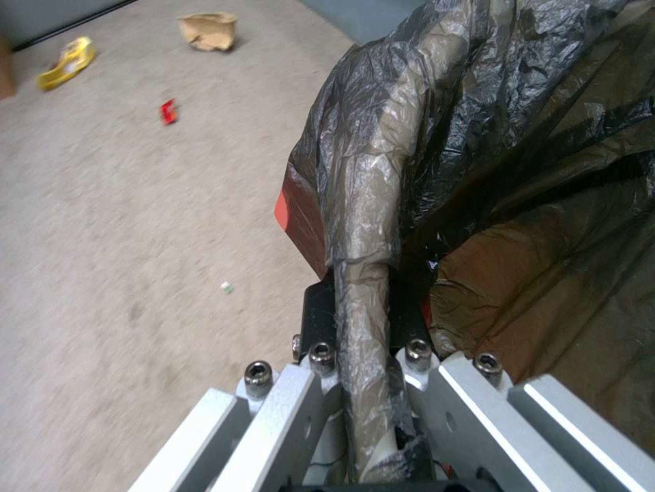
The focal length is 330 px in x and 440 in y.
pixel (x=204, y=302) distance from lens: 20.5 inches
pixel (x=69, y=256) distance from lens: 24.2 inches
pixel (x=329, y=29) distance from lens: 37.8 inches
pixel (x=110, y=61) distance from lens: 41.9 inches
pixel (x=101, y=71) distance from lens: 40.7 inches
